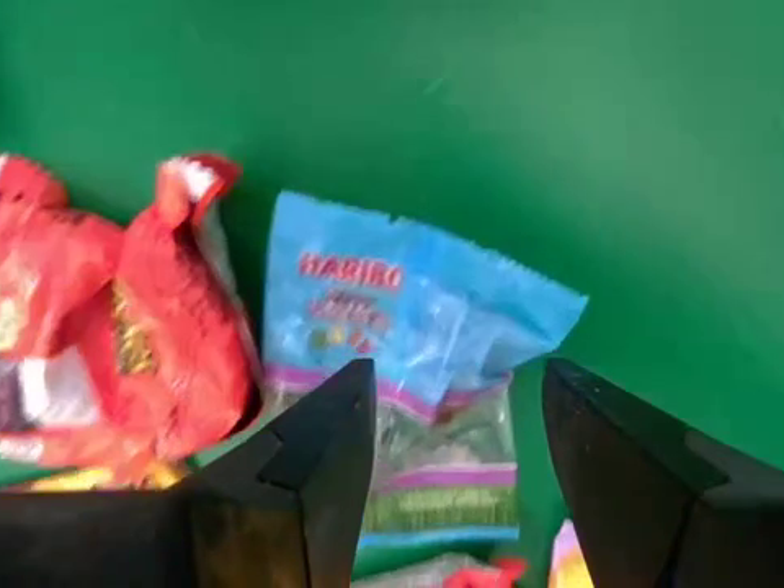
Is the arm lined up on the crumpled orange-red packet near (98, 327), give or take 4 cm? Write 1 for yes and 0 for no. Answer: 0
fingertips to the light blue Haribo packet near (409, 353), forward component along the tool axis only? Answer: Approx. 1.9 cm
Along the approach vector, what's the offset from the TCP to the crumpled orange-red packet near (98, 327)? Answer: Approx. 2.3 cm
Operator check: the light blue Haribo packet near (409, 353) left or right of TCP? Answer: Left
